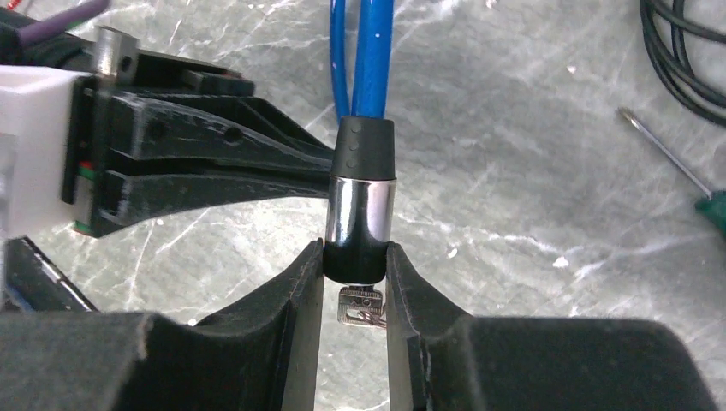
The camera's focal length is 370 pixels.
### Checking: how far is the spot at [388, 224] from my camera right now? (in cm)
13.6 centimetres

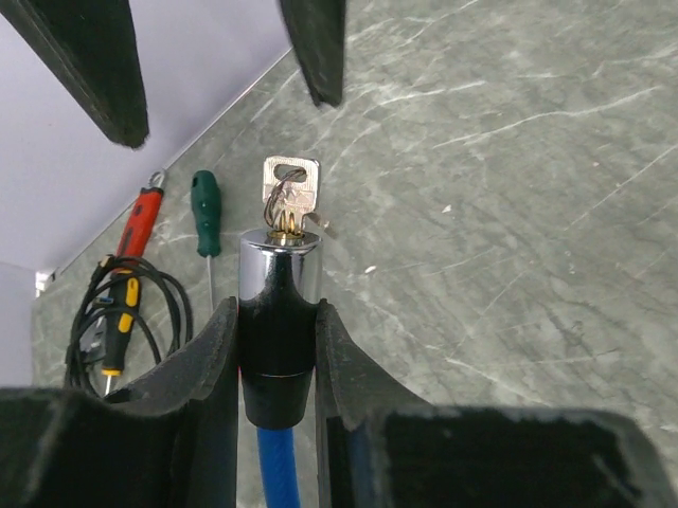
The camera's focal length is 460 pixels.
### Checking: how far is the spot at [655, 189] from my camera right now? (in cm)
25.9 centimetres

